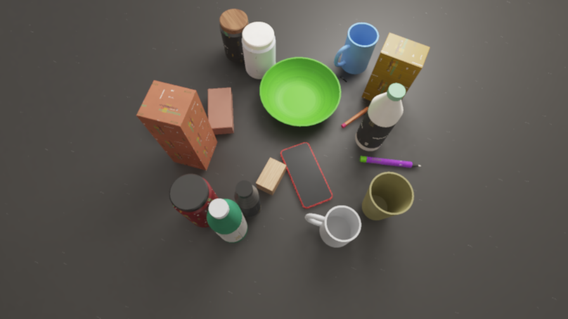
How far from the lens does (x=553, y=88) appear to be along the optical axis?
0.835 metres

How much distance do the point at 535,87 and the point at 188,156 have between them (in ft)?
2.863

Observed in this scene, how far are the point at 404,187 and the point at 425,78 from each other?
1.186 feet

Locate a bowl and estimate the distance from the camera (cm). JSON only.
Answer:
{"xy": [300, 91], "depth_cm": 81.7}

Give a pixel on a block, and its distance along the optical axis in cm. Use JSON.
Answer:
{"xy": [220, 110], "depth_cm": 76.2}

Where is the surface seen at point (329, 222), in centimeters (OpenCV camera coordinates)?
(9.7, 13.4, 69.6)

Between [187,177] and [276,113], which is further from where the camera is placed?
[276,113]

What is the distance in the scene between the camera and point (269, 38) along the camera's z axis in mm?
727

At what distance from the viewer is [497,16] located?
92.4 cm

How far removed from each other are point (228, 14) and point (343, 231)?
554 millimetres

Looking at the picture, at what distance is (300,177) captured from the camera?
72.8 cm

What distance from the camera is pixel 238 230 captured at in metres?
0.591

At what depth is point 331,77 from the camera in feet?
2.617

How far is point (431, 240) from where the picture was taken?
689 millimetres

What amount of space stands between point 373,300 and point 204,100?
0.587 meters

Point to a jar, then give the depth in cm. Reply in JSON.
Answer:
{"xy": [258, 49], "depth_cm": 72.8}

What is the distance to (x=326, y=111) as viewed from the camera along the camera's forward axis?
30.62 inches

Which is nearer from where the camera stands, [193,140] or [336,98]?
[193,140]

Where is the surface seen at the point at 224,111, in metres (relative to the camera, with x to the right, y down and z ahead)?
(-0.137, -0.112, 0.761)

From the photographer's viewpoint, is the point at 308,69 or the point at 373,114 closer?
the point at 373,114
